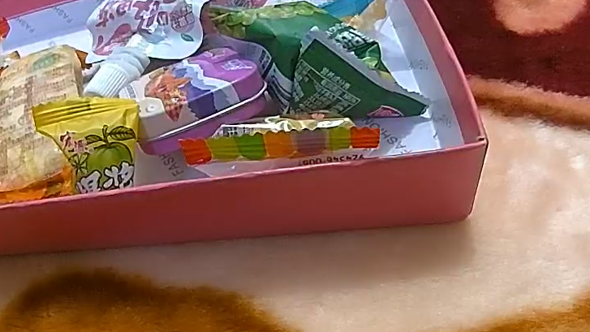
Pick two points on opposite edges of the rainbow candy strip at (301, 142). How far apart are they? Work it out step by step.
Physical size ≈ 5.2 cm
Opposite edges: (183, 152), (380, 137)
Apparent size = sqrt((380 - 183)^2 + (152 - 137)^2) = 198 px
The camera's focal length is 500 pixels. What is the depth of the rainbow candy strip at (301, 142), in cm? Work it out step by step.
Depth = focal length * physical size / apparent size = 500 * 5.2 / 198 = 13.1 cm
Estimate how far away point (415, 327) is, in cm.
12.5
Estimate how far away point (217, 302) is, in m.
0.143
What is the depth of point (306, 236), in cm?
15.1
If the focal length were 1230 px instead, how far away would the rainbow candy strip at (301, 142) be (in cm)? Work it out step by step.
Depth = focal length * physical size / apparent size = 1230 * 5.2 / 198 = 32.3 cm
